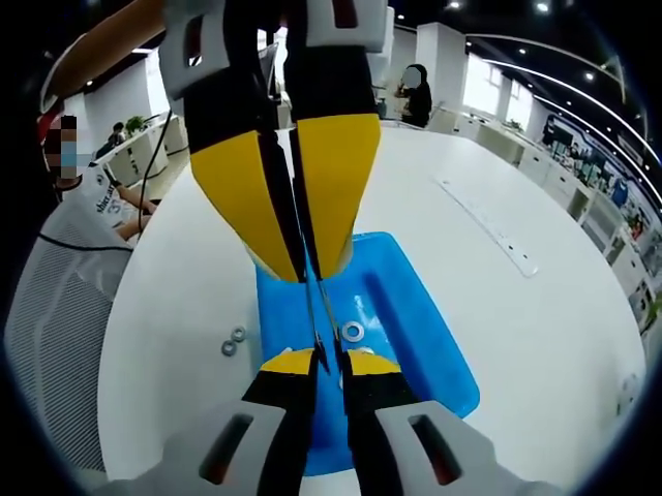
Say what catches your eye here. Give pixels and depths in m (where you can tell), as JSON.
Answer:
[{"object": "long white strip", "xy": [486, 226], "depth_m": 0.300}, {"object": "container", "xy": [414, 331], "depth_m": 0.161}, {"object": "washer", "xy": [354, 333], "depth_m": 0.179}, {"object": "thin metal tweezers", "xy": [307, 296]}]

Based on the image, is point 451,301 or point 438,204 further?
point 438,204

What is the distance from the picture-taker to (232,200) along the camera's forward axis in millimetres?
54

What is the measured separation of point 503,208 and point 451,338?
1.294ft

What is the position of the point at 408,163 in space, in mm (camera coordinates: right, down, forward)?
(176, -208, 460)

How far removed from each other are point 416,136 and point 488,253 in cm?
60.3

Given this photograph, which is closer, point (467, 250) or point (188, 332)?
point (188, 332)

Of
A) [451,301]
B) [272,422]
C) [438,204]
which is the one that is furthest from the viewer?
[438,204]

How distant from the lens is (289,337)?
0.573 feet

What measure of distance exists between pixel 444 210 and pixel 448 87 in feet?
14.434

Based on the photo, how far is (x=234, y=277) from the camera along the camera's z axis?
221mm

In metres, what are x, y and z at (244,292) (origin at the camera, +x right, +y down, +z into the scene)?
(-0.089, 0.041, 0.208)

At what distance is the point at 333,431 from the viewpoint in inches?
4.71

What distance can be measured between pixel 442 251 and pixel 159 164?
371.1 centimetres

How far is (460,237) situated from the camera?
279mm

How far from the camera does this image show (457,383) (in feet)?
0.354

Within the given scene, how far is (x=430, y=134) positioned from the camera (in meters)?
0.740

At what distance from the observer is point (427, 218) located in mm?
307
